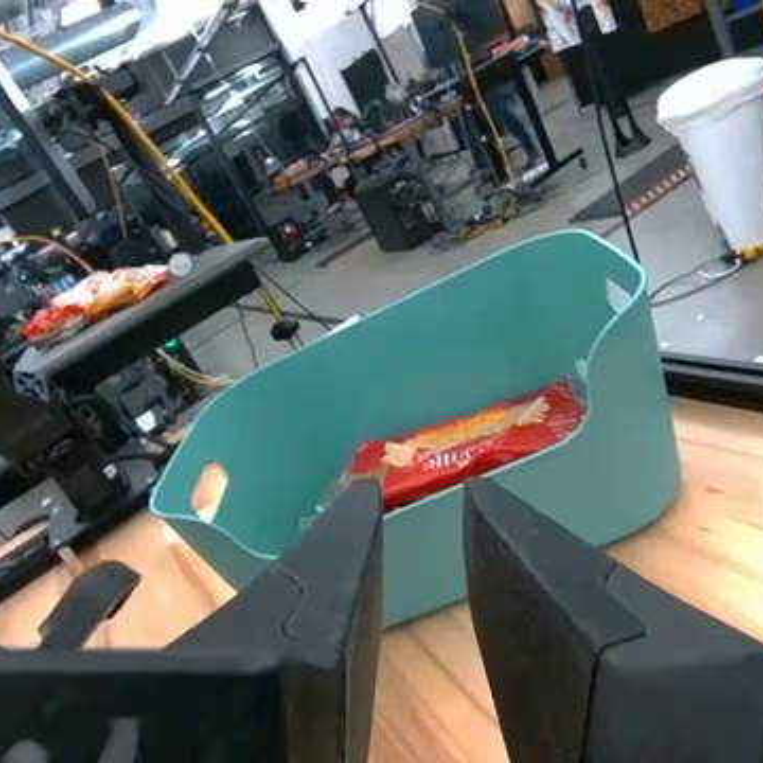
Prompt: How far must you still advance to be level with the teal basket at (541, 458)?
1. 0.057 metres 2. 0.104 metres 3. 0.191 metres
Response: 3. 0.191 metres

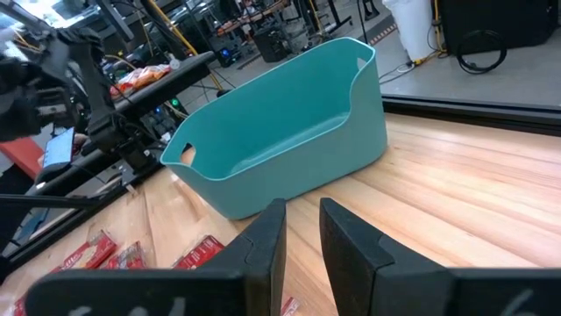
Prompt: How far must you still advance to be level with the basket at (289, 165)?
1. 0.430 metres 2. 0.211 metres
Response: 2. 0.211 metres

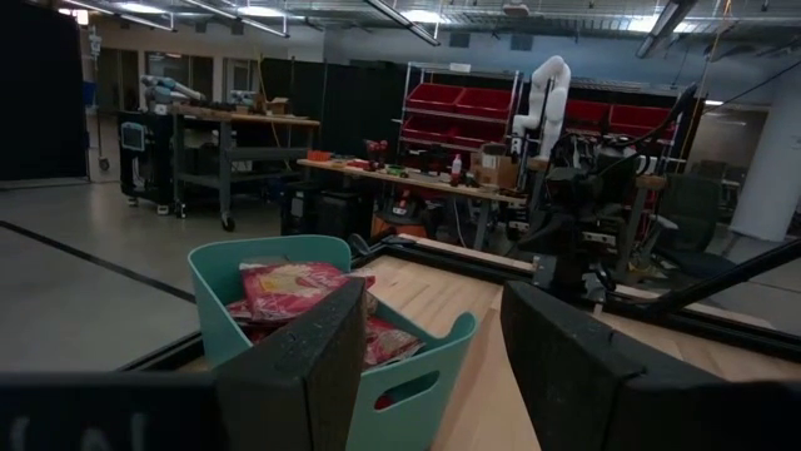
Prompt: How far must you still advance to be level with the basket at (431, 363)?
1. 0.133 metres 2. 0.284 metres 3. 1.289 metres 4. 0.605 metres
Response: 1. 0.133 metres

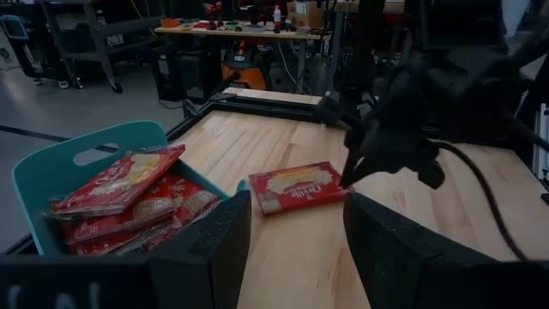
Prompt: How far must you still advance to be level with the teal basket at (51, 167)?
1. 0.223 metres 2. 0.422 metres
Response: 1. 0.223 metres

